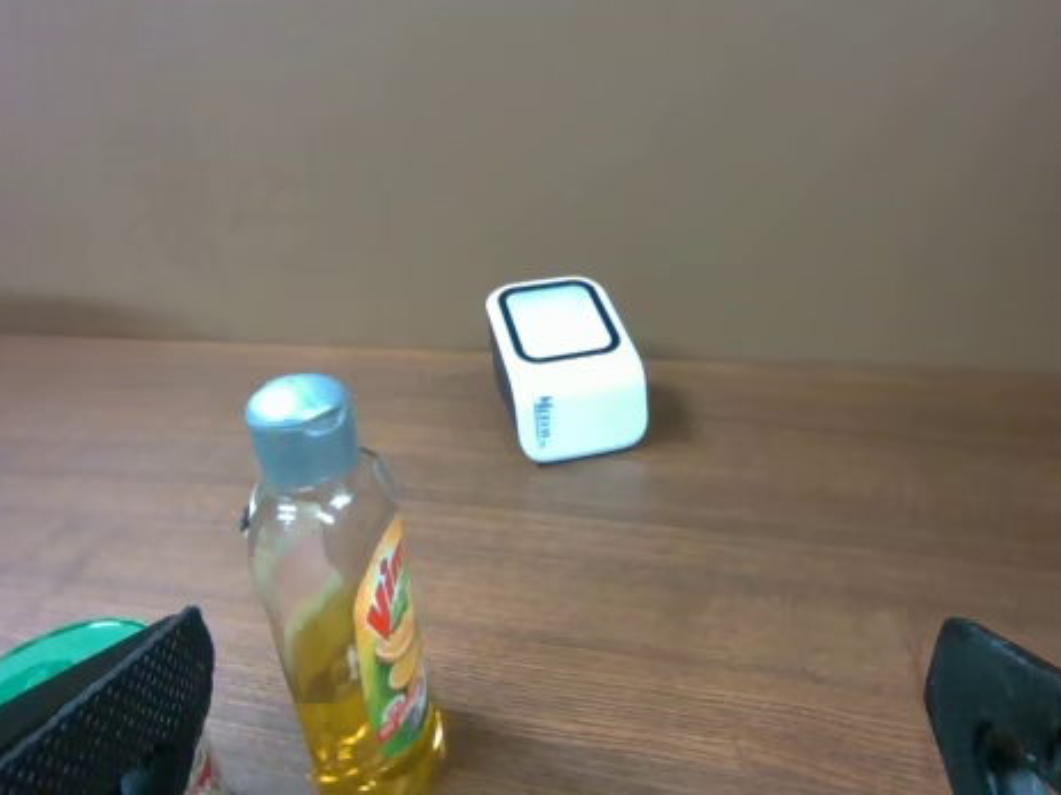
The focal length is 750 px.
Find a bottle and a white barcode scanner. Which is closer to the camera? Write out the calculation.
Bottle: at (326, 530), depth: about 22.6 cm
White barcode scanner: at (569, 367), depth: about 48.3 cm
Compare the depths: 22.6 < 48.3
Closer: bottle
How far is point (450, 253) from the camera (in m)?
0.63
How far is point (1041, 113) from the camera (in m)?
0.49
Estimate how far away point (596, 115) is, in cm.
55.5
